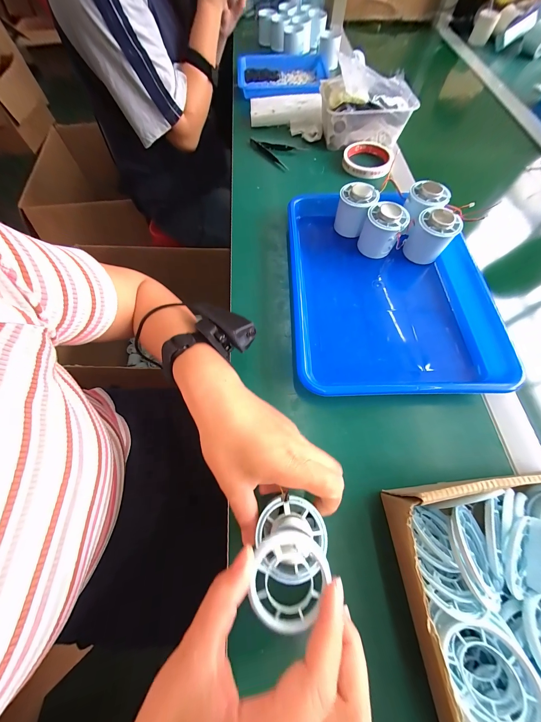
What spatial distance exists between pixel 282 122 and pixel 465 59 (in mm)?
718

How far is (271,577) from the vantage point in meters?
0.178

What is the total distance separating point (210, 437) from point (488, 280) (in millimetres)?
1216

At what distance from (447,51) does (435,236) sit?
1.000 m

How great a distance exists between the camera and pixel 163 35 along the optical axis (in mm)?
456

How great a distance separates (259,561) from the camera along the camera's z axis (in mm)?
167

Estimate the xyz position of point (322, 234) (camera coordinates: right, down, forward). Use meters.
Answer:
(0.088, -0.216, 0.409)

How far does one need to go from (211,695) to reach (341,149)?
2.336 ft

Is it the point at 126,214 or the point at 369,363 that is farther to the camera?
the point at 126,214

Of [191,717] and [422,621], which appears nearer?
[191,717]

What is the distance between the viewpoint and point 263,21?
0.680 meters

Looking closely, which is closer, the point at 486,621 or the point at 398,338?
the point at 486,621

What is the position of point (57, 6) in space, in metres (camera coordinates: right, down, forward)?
(-0.350, -0.583, 0.395)

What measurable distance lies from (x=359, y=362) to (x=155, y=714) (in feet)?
1.008

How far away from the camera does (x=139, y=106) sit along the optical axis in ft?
1.562

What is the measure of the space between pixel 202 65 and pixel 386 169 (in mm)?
430

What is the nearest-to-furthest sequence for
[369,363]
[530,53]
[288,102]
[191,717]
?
[191,717], [369,363], [288,102], [530,53]

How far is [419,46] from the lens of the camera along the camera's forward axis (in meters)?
0.805

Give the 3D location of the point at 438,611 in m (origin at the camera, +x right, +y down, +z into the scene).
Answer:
(0.128, 0.190, 0.183)

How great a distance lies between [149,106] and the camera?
47.8cm

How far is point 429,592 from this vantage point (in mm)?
179

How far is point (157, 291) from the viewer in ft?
1.045

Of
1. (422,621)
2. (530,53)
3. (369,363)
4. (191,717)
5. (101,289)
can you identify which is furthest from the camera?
(530,53)
